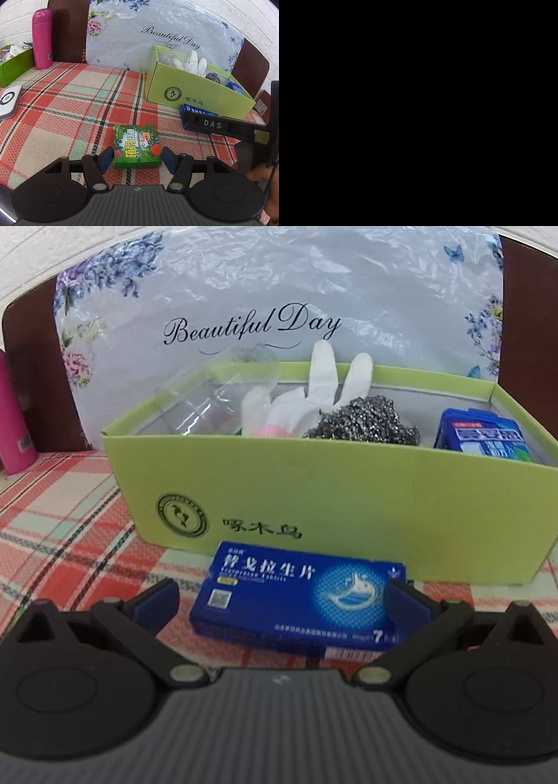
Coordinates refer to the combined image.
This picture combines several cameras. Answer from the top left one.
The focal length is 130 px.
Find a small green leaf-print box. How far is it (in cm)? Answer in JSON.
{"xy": [136, 146], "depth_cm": 15.5}
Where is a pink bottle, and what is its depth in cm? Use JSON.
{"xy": [42, 38], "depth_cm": 24.1}
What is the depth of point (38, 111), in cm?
18.3
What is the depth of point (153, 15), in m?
0.26
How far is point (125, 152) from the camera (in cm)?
14.7
